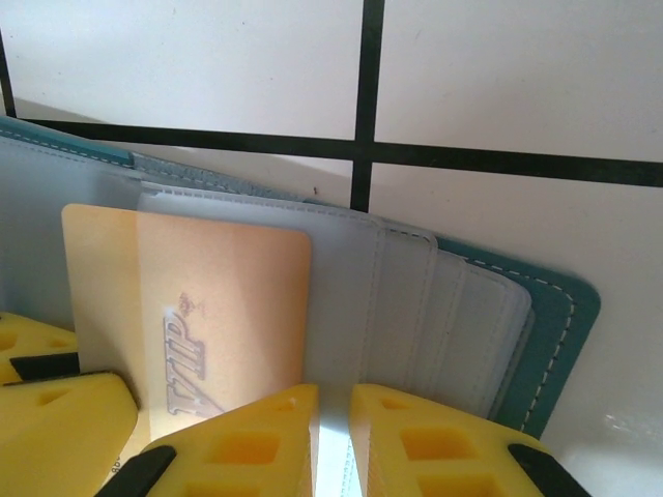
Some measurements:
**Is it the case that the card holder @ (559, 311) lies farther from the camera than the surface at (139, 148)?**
no

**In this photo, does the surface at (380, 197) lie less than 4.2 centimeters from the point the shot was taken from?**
no

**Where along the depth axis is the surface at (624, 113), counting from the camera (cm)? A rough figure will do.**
approximately 7 centimeters

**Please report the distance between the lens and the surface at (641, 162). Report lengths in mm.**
approximately 66 millimeters

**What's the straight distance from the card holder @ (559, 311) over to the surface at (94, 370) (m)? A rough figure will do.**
approximately 0.10 meters

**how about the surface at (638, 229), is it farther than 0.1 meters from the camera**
no

